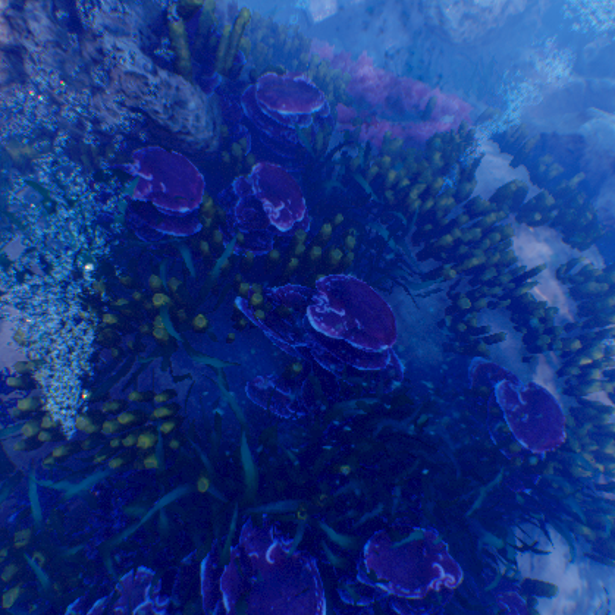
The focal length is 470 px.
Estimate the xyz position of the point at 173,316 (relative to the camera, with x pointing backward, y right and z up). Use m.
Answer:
(-5.05, -1.42, -0.10)

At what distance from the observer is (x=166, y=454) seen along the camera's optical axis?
464cm

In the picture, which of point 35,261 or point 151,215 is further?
point 35,261

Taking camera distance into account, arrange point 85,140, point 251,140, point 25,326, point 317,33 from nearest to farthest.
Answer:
1. point 25,326
2. point 85,140
3. point 251,140
4. point 317,33

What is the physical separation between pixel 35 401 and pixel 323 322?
2.92 metres

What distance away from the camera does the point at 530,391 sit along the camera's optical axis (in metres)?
5.85

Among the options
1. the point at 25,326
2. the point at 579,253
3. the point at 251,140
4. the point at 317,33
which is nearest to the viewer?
the point at 25,326

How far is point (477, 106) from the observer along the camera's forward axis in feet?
39.0

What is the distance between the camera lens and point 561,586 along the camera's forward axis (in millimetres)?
6621

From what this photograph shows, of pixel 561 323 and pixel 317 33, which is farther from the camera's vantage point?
pixel 317 33

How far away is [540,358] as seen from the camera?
7410mm

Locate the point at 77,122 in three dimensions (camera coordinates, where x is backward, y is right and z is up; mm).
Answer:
(-5263, -2509, 2012)

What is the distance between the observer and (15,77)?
16.7 ft

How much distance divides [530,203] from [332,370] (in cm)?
538

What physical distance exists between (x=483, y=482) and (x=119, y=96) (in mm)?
5660

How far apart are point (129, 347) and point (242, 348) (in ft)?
3.93

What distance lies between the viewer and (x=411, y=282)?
249 inches

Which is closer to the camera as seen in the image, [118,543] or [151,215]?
[118,543]

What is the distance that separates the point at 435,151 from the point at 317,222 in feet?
8.48

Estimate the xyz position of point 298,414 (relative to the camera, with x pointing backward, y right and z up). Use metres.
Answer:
(-5.15, -0.09, -1.19)

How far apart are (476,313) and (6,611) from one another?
6615 mm

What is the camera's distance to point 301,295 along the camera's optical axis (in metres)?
5.07

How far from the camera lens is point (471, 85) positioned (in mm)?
12059
